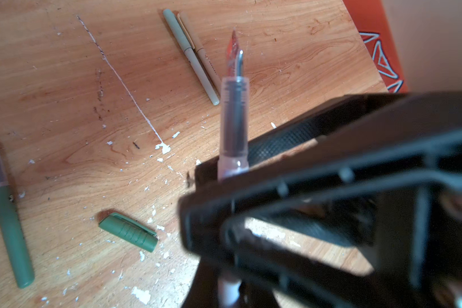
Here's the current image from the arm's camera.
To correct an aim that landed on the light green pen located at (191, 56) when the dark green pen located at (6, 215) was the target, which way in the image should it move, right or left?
Left
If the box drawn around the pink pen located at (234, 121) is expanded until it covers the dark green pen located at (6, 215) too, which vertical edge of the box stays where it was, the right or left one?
Right
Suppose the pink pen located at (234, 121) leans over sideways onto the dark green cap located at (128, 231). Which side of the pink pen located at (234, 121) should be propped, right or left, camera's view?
Left
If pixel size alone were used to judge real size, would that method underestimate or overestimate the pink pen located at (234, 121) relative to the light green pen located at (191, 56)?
Overestimate
